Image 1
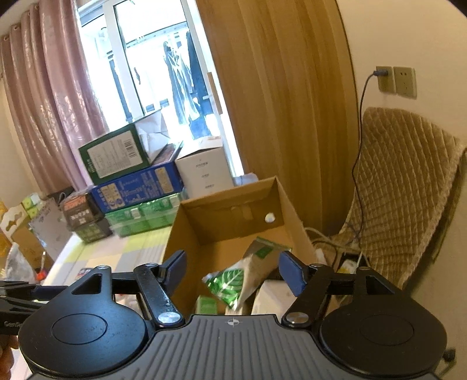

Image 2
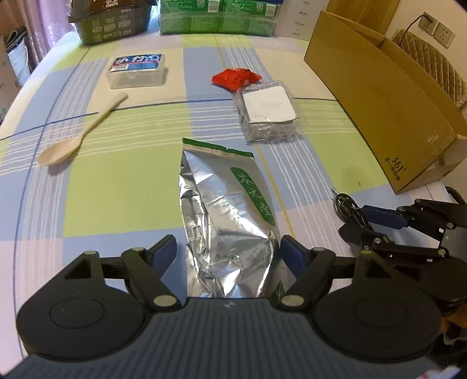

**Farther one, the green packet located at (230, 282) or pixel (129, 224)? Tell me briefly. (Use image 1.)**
Farther: pixel (129, 224)

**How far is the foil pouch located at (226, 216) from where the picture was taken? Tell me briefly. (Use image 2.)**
Approximately 13.4 centimetres.

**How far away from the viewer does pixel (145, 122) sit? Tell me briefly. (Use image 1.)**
Somewhere near 53.4 centimetres.

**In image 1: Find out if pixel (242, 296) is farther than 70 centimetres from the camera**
no

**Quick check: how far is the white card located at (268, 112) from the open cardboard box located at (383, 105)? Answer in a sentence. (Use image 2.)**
I get 17.0 centimetres.

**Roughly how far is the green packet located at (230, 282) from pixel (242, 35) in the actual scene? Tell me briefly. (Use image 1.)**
approx 67.5 centimetres

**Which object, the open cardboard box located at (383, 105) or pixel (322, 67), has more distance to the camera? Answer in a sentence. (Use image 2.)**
Pixel (322, 67) is the farther one.

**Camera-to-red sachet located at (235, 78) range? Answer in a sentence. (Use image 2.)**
It's 27.8 centimetres away.

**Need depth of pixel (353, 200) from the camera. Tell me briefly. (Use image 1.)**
About 76.3 centimetres.

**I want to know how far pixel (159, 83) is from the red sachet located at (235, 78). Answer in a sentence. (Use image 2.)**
It's about 10.9 centimetres.

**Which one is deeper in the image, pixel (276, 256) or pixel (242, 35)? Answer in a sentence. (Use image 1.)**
That would be pixel (242, 35).

